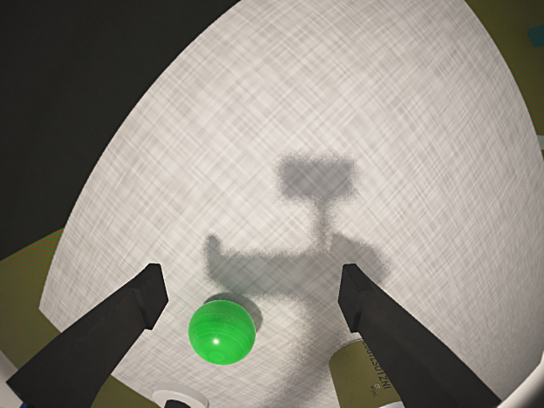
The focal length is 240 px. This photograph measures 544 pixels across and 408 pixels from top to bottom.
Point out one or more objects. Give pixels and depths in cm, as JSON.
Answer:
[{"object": "can", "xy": [361, 379], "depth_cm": 19.6}, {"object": "ball", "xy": [222, 332], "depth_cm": 17.9}]

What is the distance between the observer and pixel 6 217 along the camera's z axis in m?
0.207

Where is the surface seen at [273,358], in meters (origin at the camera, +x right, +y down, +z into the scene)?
(0.002, 0.195, 0.260)

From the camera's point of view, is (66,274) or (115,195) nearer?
(115,195)

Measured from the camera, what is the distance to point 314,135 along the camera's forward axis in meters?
0.201

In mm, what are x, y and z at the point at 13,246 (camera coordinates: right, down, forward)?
(-482, 80, 253)

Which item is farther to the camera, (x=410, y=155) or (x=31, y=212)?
(x=31, y=212)

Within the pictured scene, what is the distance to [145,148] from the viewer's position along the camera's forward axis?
198 millimetres

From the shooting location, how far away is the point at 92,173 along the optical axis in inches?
7.89

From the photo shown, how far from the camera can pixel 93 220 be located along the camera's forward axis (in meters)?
0.212

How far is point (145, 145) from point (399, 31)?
27.6 cm

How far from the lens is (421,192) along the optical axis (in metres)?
0.216

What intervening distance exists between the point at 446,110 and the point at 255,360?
0.371 metres

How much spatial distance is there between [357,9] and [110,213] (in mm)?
325

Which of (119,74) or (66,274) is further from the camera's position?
(119,74)

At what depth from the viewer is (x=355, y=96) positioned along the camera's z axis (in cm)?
19.3

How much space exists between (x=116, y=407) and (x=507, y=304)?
9.667 ft

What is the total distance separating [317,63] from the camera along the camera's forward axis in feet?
0.609
